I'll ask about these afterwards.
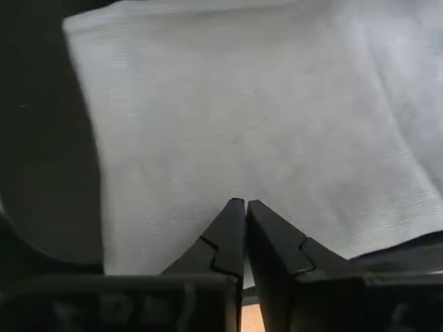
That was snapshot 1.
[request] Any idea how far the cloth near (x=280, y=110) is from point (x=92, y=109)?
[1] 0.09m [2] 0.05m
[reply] 1
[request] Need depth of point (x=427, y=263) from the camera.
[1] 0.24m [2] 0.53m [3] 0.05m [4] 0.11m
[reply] 4
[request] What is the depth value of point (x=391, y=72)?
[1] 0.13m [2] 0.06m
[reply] 1
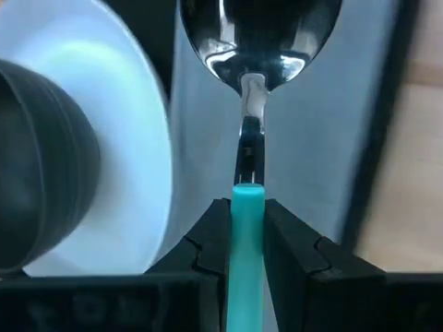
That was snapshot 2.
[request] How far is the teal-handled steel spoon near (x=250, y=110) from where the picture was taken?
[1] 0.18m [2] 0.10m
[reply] 2
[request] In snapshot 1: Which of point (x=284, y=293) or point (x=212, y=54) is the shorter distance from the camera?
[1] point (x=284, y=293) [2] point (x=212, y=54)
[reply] 1
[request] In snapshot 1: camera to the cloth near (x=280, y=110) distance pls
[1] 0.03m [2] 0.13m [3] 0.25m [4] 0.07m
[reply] 2
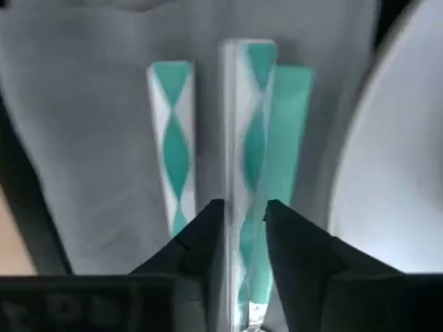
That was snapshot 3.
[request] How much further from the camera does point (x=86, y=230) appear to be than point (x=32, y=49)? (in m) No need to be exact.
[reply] 0.02m
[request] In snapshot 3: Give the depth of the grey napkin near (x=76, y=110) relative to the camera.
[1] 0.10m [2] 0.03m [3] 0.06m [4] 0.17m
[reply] 1
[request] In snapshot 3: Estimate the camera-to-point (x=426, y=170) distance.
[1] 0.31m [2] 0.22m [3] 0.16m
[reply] 3
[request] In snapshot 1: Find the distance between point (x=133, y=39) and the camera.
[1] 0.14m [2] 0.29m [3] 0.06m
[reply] 1
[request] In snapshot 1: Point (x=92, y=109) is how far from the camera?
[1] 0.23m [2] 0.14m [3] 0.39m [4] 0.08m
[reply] 2
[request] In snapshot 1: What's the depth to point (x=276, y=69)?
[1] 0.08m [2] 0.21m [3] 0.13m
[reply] 3
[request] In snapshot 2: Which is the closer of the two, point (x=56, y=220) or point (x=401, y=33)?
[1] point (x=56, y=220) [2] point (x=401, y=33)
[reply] 2
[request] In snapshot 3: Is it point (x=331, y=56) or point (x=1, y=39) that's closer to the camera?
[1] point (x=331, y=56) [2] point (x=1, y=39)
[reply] 2
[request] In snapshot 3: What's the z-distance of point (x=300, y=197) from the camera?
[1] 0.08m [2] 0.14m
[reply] 2
